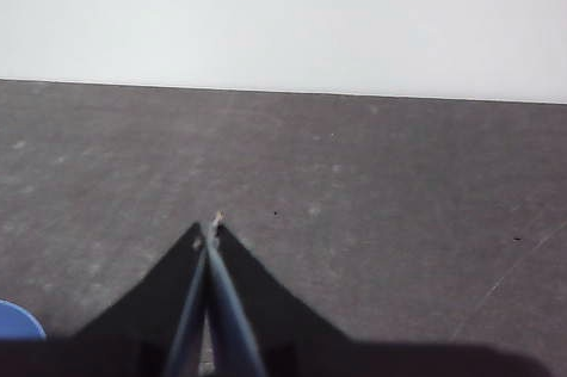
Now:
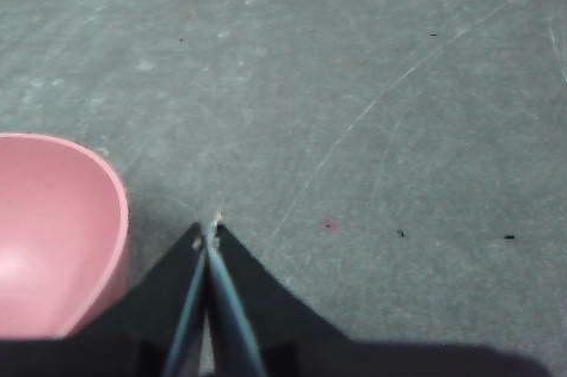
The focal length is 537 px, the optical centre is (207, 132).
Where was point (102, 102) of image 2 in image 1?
hidden
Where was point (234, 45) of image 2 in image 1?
[325, 226]
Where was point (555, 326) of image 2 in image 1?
out of view
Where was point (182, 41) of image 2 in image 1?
[275, 213]
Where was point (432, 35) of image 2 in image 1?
[517, 238]
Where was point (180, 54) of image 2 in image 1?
[275, 230]
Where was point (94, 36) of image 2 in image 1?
[196, 196]
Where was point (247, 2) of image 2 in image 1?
[335, 168]
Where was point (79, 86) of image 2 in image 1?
hidden
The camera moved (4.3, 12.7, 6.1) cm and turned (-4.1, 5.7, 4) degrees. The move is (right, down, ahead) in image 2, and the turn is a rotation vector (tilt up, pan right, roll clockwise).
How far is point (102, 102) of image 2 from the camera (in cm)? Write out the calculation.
Same point in image 1: hidden, so can't triangulate
Depth by eye ~ 42.5 cm
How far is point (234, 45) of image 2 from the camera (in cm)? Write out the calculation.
Same point in image 1: (325, 226)
Lens distortion: small
Without the rotation = (325, 226) rotated by (4.1, -5.7, -4) degrees = (274, 179)
Parallax in y = 179 - 45 = 134 px
Pixels from centre = 179 - 132 = 47 px
Depth = (focal length * move down - pixels from centre * move ahead) / parallax = (537 * 12.7 - 47 * 6.1) / 134 = (6819.9 - 286.7) / 134 = 6533.2 / 134 = 48.8 cm
